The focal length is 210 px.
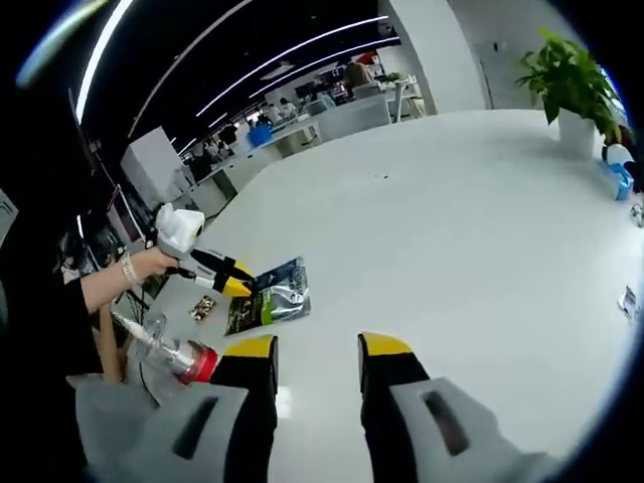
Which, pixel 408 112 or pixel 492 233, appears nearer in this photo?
pixel 492 233

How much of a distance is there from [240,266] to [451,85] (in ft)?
8.42

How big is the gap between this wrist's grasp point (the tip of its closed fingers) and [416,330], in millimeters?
113

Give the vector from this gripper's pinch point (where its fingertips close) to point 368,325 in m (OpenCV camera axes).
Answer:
(0.043, 0.038, 0.092)

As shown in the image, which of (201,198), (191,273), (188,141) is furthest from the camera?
(188,141)

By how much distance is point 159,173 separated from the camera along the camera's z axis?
3.23 m

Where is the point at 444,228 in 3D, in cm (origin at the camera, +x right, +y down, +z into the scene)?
(18.2, -1.9, 27.2)

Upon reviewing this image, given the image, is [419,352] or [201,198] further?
[201,198]

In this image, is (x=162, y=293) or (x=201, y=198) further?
(x=201, y=198)

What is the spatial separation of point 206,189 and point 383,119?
3292mm

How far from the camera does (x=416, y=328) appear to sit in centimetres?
19.1

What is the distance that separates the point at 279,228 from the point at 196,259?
214 millimetres

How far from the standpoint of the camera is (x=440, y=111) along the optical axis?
5.668 feet

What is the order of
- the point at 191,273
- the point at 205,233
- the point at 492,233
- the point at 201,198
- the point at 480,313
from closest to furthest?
the point at 480,313 < the point at 492,233 < the point at 191,273 < the point at 205,233 < the point at 201,198

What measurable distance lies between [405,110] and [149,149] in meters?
4.77

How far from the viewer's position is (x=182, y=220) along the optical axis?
27.3cm

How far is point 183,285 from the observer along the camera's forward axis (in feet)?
1.65

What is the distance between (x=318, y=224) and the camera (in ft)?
1.39

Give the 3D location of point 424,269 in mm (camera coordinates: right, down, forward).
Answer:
(130, 34, 241)

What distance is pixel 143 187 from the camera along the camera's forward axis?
315.7 centimetres

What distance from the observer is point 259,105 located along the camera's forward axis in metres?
4.56

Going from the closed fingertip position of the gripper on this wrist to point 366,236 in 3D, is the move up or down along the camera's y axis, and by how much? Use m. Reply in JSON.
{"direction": "up", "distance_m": 0.063}

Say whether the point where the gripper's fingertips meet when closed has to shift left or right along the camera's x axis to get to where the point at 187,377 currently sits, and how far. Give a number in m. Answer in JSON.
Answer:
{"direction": "left", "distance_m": 0.102}

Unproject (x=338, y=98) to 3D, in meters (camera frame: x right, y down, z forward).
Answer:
(0.368, -2.849, 3.500)

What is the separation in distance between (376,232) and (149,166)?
468.3 cm

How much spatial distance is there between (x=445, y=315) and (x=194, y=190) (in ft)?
12.68

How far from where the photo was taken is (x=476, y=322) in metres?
0.16
